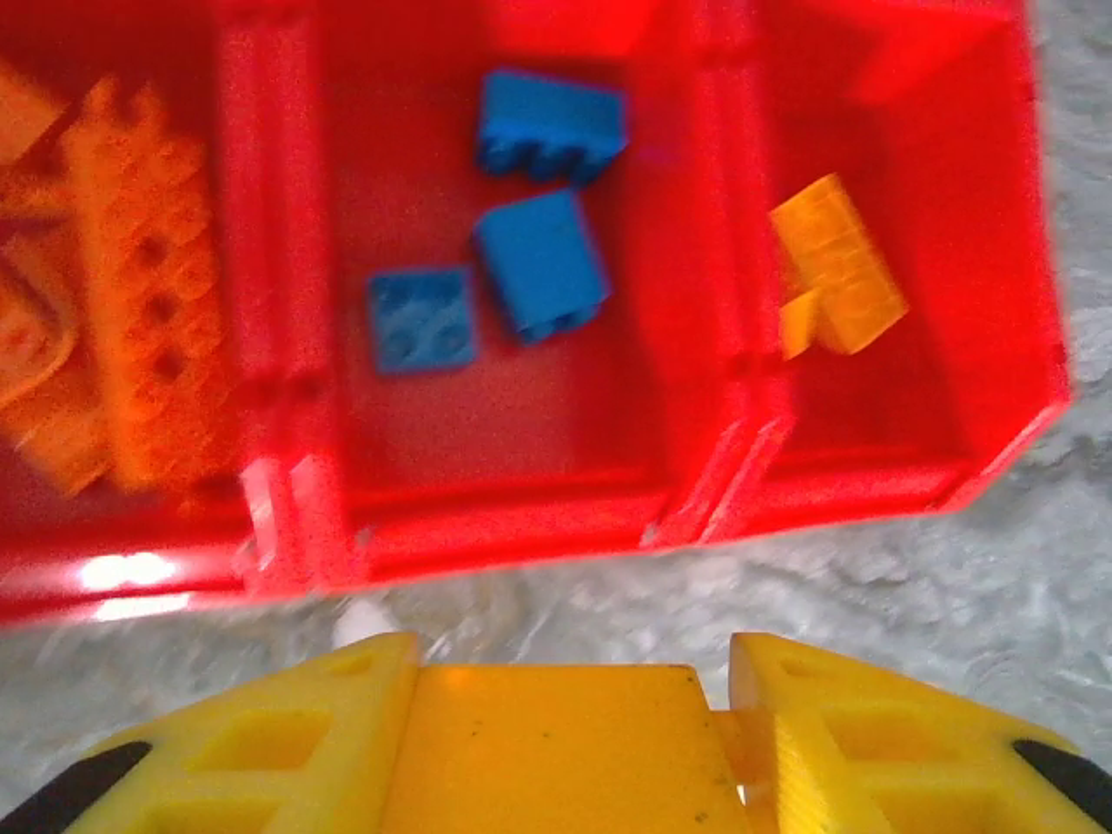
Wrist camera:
[request] i wonder if the blue brick at (419, 308) is wider than 80 mm
Answer yes or no.
[reply] No
[request] I need the width of the blue lego at (549, 129).
[reply] Looks like 32 mm.
[request] From where this photo was taken, how far away is the blue lego at (549, 129)?
[reply] 222 mm.
[request] What's the camera depth reading for the yellow lego at (836, 259)?
[reply] The depth is 263 mm.
[request] Please report the distance between the lens and the blue brick at (419, 308).
[reply] Roughly 218 mm.
